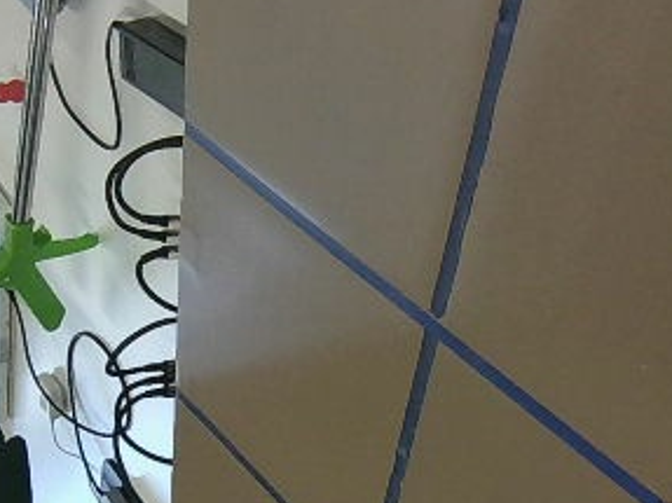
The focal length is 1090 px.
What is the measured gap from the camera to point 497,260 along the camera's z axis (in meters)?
0.535

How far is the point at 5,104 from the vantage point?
1.127 m

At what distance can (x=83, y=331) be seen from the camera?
3.801ft

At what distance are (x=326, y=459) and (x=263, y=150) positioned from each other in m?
0.209

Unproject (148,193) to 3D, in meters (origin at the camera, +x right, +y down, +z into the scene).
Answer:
(-0.157, -0.049, 0.910)

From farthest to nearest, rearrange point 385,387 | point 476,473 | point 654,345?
point 385,387
point 476,473
point 654,345

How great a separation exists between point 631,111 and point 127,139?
57.1cm

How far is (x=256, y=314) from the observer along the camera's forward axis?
2.387ft

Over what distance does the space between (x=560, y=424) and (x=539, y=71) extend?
170 millimetres

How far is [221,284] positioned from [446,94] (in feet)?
0.904

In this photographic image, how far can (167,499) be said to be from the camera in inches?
42.91

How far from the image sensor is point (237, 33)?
2.117 ft

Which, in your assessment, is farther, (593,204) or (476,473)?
(476,473)

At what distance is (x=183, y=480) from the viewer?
0.909m

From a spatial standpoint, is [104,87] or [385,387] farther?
[104,87]

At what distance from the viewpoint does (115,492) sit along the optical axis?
3.974ft

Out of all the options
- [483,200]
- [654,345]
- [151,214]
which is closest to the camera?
[654,345]

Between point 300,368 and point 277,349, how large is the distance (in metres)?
0.024

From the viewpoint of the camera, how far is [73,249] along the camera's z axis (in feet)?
3.453

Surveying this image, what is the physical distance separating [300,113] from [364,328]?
128mm

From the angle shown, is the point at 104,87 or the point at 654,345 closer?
the point at 654,345

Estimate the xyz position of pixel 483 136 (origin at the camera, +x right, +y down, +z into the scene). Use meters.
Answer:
(0.067, -0.052, 0.519)

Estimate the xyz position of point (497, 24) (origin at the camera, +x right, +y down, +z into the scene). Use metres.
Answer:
(0.069, -0.097, 0.493)
